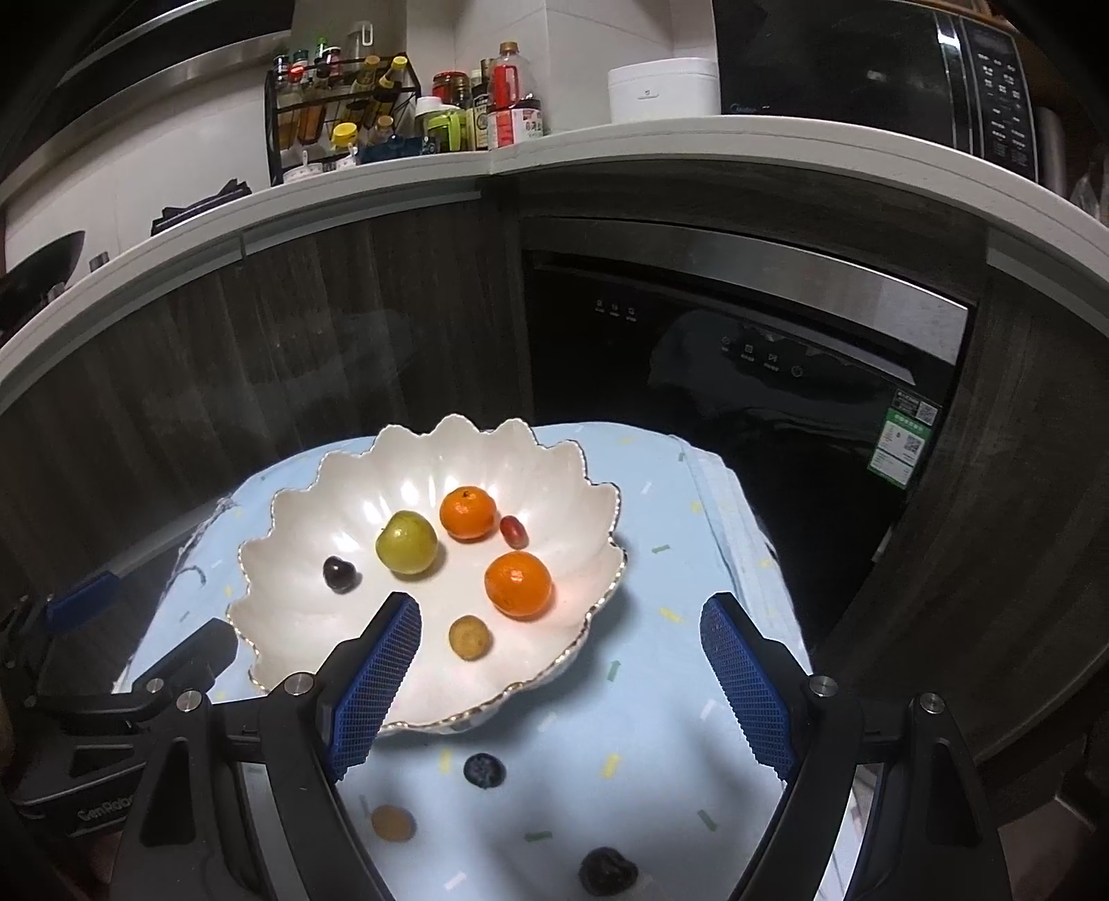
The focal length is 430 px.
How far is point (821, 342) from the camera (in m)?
0.314
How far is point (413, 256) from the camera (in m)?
0.532
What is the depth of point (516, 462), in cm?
36.0
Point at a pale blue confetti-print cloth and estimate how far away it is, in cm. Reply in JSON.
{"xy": [637, 762], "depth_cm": 19.9}
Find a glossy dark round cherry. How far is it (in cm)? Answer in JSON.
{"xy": [340, 574], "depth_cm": 29.6}
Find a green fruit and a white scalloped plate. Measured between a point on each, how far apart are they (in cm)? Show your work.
Green fruit: at (406, 545), depth ~ 29.4 cm
White scalloped plate: at (290, 617), depth ~ 26.2 cm
Difference across the image ~ 10.5 cm
Depth difference = 29.4 - 26.2 = 3.2 cm
Total distance = sqrt(difference across the image**2 + depth difference**2) = sqrt(10.5**2 + 3.2**2) = 11.0 cm
